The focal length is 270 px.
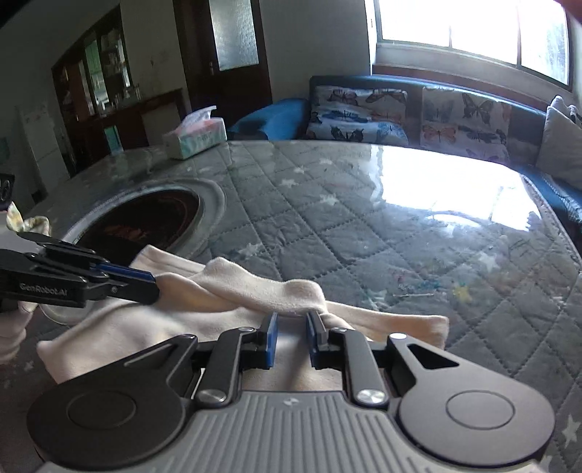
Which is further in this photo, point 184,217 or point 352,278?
point 184,217

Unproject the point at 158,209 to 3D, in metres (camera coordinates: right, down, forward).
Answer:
(-0.195, -0.065, 0.364)

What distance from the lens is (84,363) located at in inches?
5.32

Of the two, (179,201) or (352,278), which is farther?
(179,201)

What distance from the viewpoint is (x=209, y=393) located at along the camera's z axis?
0.184 ft

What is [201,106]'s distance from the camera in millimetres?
2184

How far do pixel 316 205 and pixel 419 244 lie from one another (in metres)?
0.13

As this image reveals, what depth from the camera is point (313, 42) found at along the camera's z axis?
1467mm

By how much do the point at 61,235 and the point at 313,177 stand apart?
1.467 feet

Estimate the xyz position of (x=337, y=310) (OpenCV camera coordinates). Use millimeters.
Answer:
(31, 38, 177)

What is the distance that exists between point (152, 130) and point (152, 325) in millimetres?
2920

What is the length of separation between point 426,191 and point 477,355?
236 millimetres

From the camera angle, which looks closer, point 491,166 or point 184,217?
point 184,217

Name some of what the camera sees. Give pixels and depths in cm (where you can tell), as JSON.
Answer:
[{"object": "patterned cloth", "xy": [26, 224]}, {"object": "tissue box", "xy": [196, 138], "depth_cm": 50.9}]

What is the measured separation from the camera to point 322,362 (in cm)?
9.3

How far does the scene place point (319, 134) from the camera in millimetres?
1429

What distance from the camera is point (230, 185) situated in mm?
385

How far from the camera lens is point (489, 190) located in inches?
12.32
